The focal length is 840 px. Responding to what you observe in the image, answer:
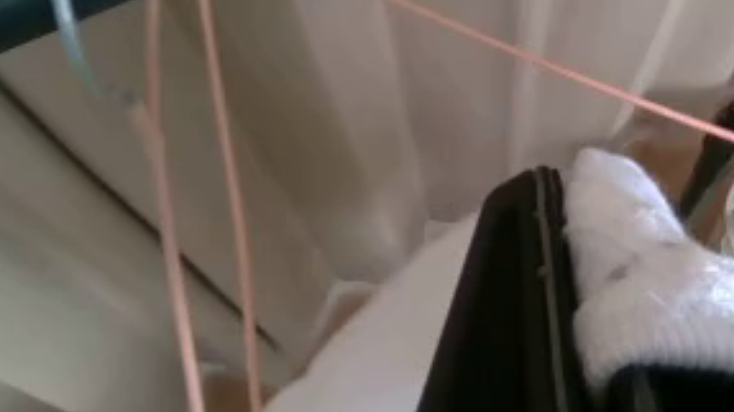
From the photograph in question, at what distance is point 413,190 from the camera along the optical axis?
1176mm

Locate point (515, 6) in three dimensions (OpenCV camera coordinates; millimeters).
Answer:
(143, -190, 790)

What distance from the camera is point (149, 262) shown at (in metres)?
0.880

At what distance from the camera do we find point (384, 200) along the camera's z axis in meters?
1.072

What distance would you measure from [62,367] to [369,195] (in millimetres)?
395

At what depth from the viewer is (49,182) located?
70.3 centimetres

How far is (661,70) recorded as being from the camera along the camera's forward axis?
4.097ft

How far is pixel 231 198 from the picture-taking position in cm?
91.3

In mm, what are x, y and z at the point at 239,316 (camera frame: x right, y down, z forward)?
(-156, 139, 1085)

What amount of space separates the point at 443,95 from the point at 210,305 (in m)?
0.372

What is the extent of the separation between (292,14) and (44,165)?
220 mm

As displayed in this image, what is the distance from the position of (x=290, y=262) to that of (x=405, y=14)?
44.8 cm

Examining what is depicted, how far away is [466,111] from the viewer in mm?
1000

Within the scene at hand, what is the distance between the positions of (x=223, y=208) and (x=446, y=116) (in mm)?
289

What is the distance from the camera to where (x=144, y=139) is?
709mm

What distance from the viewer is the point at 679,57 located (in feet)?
4.007

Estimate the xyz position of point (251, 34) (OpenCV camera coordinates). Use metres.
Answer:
(-0.089, -0.138, 0.704)

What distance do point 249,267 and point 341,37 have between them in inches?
14.71
